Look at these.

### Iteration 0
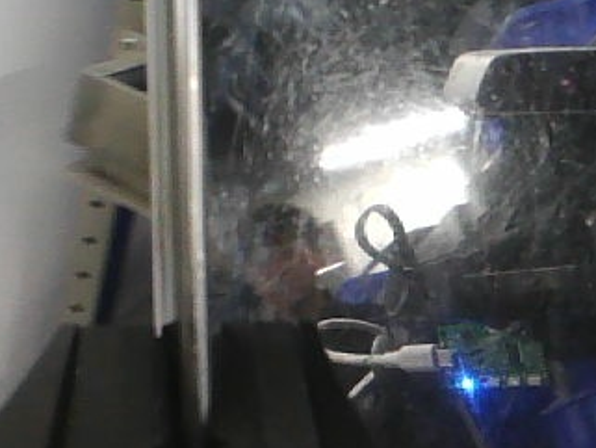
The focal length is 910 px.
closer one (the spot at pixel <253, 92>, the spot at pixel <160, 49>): spot at pixel <160, 49>
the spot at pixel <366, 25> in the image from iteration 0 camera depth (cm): 19.9

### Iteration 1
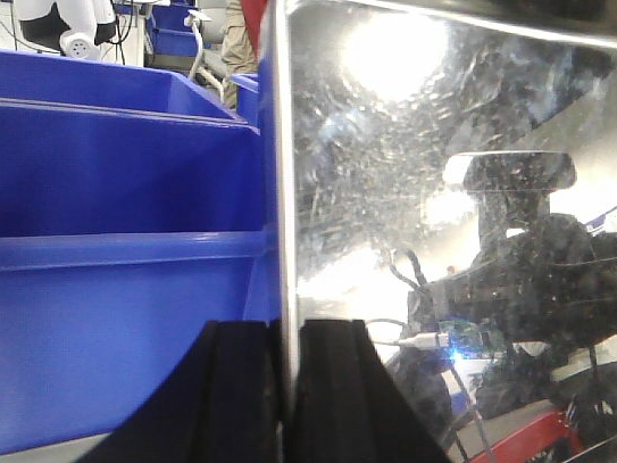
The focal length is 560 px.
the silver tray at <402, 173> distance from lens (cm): 19.0
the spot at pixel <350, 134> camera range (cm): 18.1
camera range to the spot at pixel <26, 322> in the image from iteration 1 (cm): 36.2

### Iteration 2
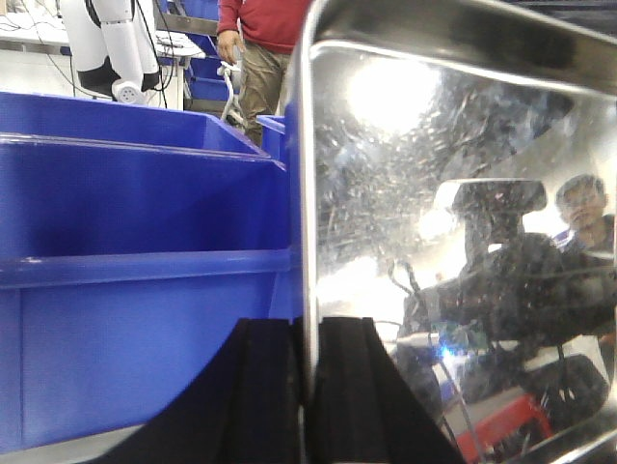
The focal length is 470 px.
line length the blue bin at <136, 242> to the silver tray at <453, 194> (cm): 53.0
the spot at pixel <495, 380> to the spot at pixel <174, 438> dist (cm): 17.8
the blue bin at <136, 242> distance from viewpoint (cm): 64.6

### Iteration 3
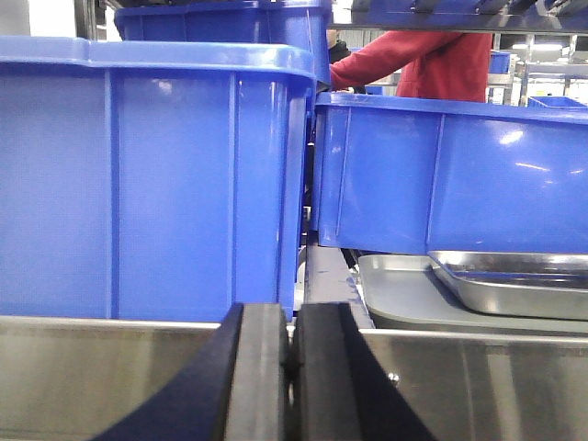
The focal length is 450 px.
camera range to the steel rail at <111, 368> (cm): 25.9
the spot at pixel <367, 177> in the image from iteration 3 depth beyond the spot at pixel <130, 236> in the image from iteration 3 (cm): 24.2
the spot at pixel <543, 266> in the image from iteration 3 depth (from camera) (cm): 47.6
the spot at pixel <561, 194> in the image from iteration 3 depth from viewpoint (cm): 50.2
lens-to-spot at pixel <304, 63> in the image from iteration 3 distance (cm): 25.4
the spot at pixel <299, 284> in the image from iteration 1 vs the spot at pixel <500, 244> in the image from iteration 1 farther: spot at pixel <500, 244> in the image from iteration 1
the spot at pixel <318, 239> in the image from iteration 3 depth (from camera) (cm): 53.1
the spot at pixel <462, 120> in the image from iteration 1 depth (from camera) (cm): 20.3
